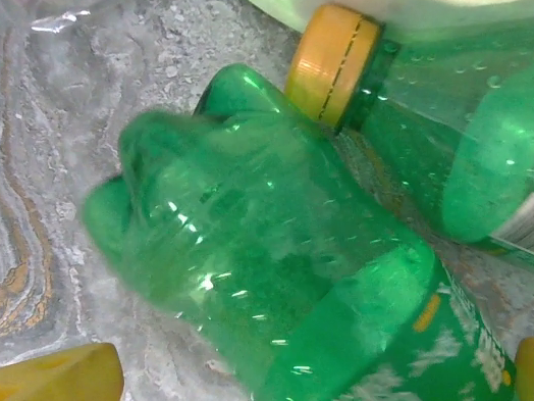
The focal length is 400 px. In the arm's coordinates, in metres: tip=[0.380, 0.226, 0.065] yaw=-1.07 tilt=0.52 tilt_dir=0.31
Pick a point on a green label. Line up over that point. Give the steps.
Green label: pixel (436, 395)
Going straight down, the gripper lands at: (318, 360)
Error right in the image ≈ 0.022 m
Error up in the image ≈ -0.003 m
Image right, in the arm's axes = (cos(yaw), sin(yaw)) = (cos(-1.07), sin(-1.07)) = (0.480, -0.877)
Image up, in the arm's axes = (-sin(yaw), cos(yaw)) = (0.877, 0.480)
Move = error right · image right + error up · image up = 0.022 · (0.480, -0.877) + (-0.003) · (0.877, 0.480) = (0.008, -0.021) m
Target = tip + move = (0.380, 0.226) + (0.008, -0.021) = (0.388, 0.205) m
Distance to move = √(0.008² + (-0.021)²) = 0.022 m
Already lined up (within 0.02 m)? 0.022 ≥ 0.02, so no
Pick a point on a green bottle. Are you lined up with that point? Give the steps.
Green bottle: pixel (234, 218)
Going straight down, the gripper lands at: (318, 360)
Error right in the image ≈ -0.018 m
Error up in the image ≈ 0.032 m
Image right, in the arm's axes = (cos(yaw), sin(yaw)) = (cos(-1.07), sin(-1.07)) = (0.480, -0.877)
Image up, in the arm's axes = (-sin(yaw), cos(yaw)) = (0.877, 0.480)
Move = error right · image right + error up · image up = -0.018 · (0.480, -0.877) + 0.032 · (0.877, 0.480) = (0.019, 0.031) m
Target = tip + move = (0.380, 0.226) + (0.019, 0.031) = (0.399, 0.257) m
Distance to move = √(0.019² + 0.031²) = 0.036 m
Lined up (within 0.02 m)? 0.036 ≥ 0.02, so no
